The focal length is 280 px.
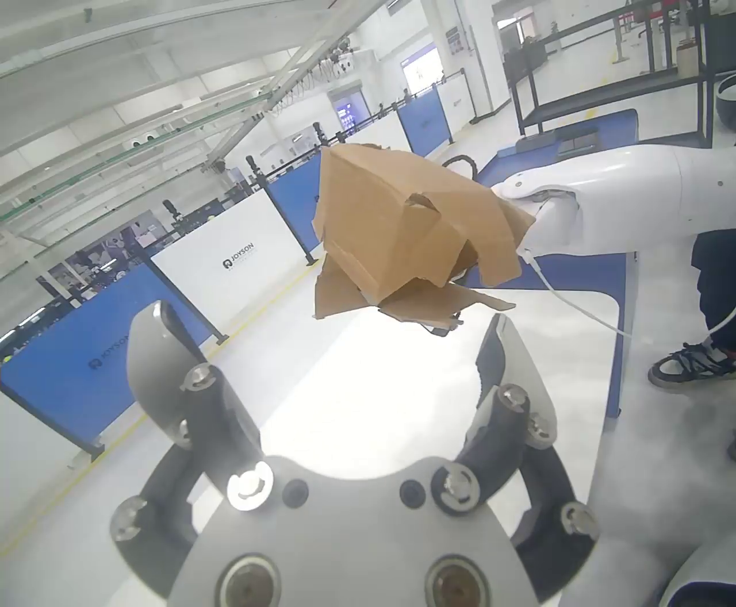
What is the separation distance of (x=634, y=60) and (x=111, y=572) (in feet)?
26.080

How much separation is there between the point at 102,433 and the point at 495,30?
8.638 m

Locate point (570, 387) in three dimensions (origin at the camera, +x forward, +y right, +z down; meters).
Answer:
(0.404, 0.323, 0.127)

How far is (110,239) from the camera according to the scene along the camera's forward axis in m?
4.411

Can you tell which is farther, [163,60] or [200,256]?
[163,60]

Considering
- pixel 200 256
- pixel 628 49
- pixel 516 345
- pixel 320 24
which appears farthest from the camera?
pixel 320 24

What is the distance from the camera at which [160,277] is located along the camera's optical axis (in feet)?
8.944

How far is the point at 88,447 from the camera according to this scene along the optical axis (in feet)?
7.865

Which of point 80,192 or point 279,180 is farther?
point 80,192

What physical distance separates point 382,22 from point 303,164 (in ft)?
13.663

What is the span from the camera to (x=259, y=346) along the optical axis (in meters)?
2.616

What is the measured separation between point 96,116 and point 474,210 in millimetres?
6240

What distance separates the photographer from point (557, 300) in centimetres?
54.0

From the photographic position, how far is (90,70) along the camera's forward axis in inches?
135.73

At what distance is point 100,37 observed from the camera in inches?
104.57

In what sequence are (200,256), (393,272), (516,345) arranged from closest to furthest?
(516,345) → (393,272) → (200,256)

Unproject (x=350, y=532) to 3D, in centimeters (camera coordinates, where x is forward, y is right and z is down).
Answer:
(5.1, -0.1, 4.4)

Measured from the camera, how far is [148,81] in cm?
389.8

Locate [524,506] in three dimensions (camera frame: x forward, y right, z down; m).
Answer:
(0.322, 0.205, 0.251)

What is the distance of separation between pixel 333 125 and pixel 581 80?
14.652 feet

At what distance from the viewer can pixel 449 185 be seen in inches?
6.44

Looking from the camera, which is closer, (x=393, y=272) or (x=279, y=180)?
(x=393, y=272)

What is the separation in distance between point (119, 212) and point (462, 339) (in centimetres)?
600.2
